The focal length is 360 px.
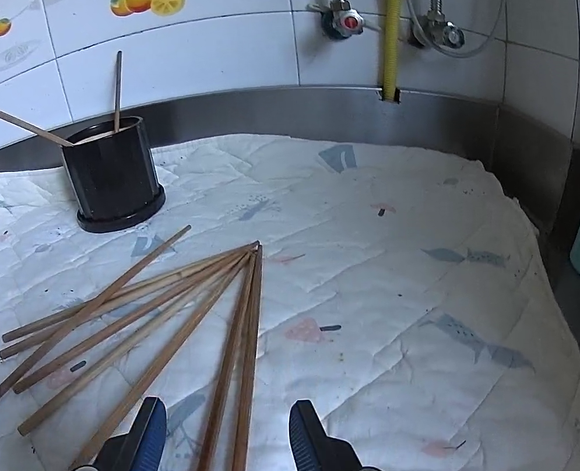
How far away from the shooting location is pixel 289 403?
186mm

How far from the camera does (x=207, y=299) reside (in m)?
0.26

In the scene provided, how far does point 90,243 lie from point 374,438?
337 millimetres

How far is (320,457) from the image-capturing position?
3.05 inches

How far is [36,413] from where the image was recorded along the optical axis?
0.549 ft

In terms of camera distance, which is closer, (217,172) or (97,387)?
(97,387)

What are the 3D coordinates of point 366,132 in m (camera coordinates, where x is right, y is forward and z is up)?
(0.108, 0.473, 0.144)

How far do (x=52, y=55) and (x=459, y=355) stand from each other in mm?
587

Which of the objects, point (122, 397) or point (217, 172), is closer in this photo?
point (122, 397)

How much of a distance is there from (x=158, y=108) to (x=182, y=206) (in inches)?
5.81

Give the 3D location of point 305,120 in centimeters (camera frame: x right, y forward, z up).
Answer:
(2.5, 46.2, 15.3)

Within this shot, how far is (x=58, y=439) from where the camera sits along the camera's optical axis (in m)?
0.15

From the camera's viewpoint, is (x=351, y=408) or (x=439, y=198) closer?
(x=351, y=408)

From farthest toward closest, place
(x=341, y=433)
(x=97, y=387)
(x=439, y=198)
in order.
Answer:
1. (x=439, y=198)
2. (x=97, y=387)
3. (x=341, y=433)

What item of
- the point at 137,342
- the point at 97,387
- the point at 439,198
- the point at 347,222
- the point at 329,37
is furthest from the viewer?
the point at 329,37

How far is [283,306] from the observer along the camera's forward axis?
0.26 m

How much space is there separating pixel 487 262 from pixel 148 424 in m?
0.31

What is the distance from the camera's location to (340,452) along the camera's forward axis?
8.0 cm

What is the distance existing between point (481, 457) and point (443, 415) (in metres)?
0.04

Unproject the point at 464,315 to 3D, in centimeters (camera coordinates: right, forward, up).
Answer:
(13.4, 24.4, -5.2)

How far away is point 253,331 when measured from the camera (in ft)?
0.76

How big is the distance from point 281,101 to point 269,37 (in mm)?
93

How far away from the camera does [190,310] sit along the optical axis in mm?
254
